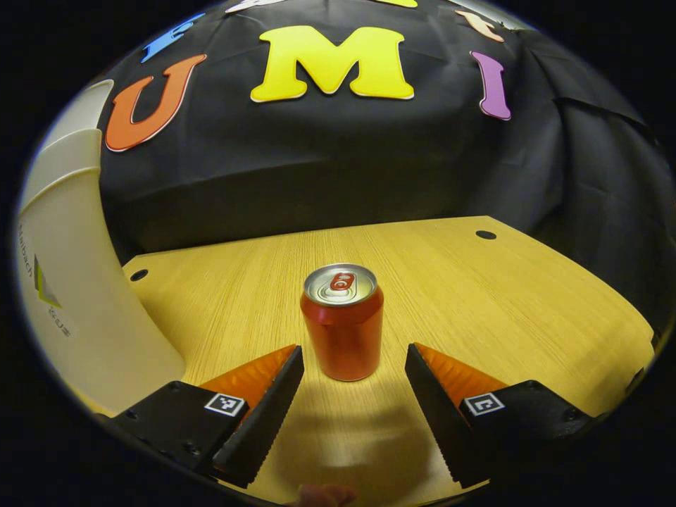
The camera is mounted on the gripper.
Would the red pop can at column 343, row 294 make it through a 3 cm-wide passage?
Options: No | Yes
No
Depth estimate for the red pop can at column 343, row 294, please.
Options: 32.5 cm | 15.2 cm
15.2 cm
